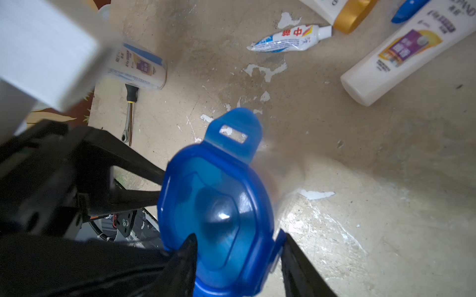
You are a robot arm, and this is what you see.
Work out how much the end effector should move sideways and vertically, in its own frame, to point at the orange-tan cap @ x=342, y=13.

The sideways and vertical offset from the gripper's axis to the orange-tan cap @ x=342, y=13 is 11.0 centimeters right and 12.8 centimeters up.

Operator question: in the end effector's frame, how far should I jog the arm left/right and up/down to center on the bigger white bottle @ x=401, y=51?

The sideways and vertical offset from the gripper's axis to the bigger white bottle @ x=401, y=51 is 14.4 centimeters right and 9.3 centimeters up.

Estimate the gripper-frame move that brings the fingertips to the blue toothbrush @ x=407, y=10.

In gripper coordinates, the offset from the fingertips to the blue toothbrush @ x=407, y=10 is 16.0 centimeters right, 12.6 centimeters up and 13.5 centimeters forward.

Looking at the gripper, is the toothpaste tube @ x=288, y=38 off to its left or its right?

My answer: right.

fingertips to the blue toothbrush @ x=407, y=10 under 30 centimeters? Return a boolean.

true

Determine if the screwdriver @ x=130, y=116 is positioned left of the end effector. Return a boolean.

true

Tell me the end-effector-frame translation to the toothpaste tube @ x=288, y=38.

In the end effector's own frame, reaching the toothpaste tube @ x=288, y=38 takes a move of 6.3 centimeters right, 10.9 centimeters up and 18.2 centimeters forward.

